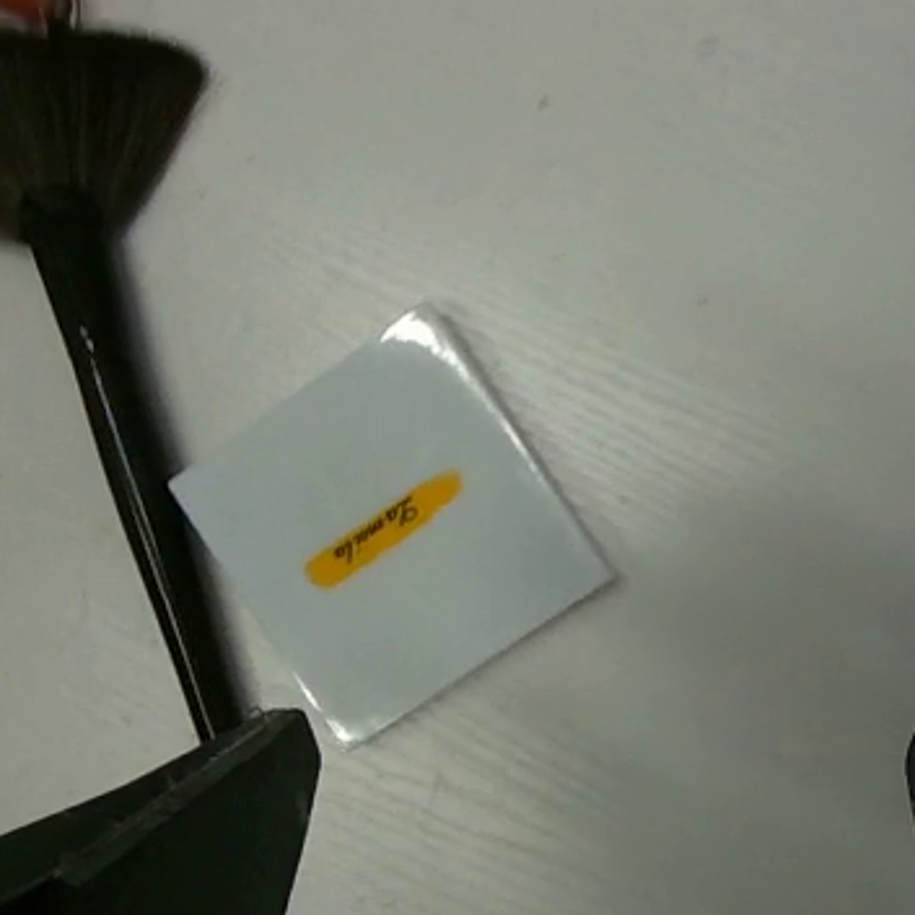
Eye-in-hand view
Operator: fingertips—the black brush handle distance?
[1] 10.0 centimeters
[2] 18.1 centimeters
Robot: [2]
